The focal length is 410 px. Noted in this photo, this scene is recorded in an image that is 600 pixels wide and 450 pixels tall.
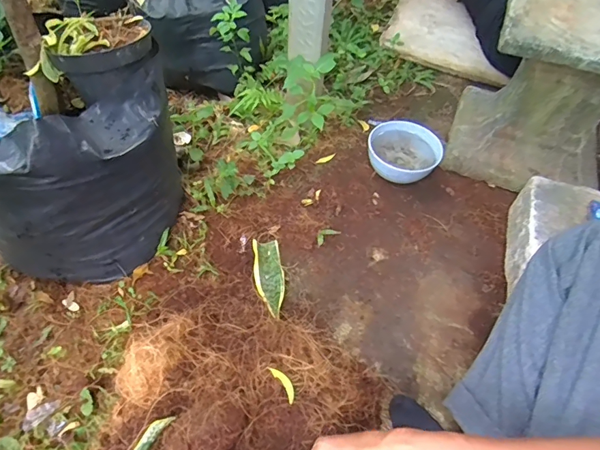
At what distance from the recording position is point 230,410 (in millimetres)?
476

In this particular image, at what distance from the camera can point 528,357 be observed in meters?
0.477

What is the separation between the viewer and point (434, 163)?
848 millimetres

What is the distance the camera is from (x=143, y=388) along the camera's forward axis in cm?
51.7

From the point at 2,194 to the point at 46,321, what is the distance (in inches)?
9.17

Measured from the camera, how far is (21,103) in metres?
0.628

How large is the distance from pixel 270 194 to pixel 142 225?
0.272m

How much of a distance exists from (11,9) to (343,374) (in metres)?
0.650

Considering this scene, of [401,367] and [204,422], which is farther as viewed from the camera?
[401,367]

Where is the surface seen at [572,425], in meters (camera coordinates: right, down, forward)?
(0.262, 0.194, 0.416)

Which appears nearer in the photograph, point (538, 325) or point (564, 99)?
point (538, 325)

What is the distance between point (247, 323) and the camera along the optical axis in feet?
2.028

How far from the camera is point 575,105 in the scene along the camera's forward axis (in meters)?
0.808

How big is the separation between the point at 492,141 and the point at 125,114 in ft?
2.440

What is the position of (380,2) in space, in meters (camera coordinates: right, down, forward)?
(0.283, -0.797, 1.481)

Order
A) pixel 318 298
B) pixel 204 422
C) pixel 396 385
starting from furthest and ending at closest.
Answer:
1. pixel 318 298
2. pixel 396 385
3. pixel 204 422

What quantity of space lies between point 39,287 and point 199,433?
1.354 feet

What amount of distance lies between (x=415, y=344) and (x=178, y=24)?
0.827 m

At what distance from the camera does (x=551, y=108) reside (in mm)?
828

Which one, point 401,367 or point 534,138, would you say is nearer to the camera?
point 401,367

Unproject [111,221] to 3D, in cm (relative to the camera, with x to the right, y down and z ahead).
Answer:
(-29.0, -0.6, 60.1)

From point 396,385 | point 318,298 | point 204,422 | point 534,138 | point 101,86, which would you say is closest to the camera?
point 204,422

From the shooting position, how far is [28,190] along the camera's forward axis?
0.505 metres
